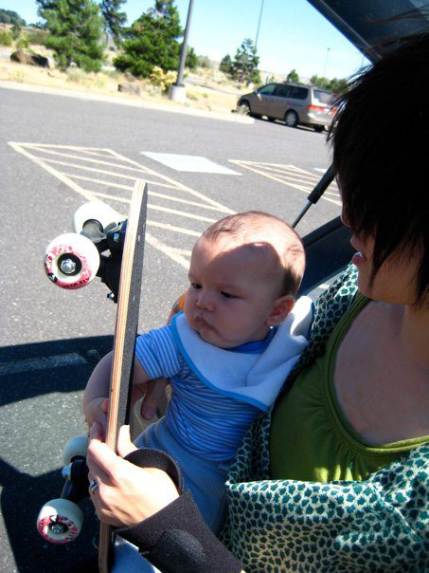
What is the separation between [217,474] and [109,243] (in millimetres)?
605

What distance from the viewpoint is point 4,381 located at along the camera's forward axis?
2652 mm

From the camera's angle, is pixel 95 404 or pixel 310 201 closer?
pixel 95 404

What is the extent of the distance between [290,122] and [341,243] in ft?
65.1

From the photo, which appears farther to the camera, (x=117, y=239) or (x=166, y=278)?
(x=166, y=278)

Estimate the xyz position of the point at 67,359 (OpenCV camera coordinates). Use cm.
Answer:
(-74, 36, 293)

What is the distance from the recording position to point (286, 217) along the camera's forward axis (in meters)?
6.68

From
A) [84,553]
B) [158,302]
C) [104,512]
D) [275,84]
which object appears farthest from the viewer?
[275,84]

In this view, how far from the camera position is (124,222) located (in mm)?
1379

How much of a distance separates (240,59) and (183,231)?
5616cm

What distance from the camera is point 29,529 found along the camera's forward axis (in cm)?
194

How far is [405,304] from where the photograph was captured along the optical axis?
37.6 inches

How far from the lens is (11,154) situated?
22.4ft

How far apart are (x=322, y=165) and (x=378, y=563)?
1162 cm

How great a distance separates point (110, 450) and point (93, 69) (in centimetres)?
2569

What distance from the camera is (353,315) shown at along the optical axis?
4.08 ft

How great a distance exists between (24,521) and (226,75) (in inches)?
2639

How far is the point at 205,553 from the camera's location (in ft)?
3.25

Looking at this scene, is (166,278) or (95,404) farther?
(166,278)

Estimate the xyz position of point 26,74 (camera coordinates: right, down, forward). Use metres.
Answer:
(-5.64, -6.33, 17.47)

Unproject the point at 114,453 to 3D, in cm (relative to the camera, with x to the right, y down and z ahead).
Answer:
(-18, 30, 105)

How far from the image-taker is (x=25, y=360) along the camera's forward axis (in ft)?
9.32

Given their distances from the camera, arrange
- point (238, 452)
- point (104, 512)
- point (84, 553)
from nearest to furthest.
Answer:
point (104, 512) < point (238, 452) < point (84, 553)
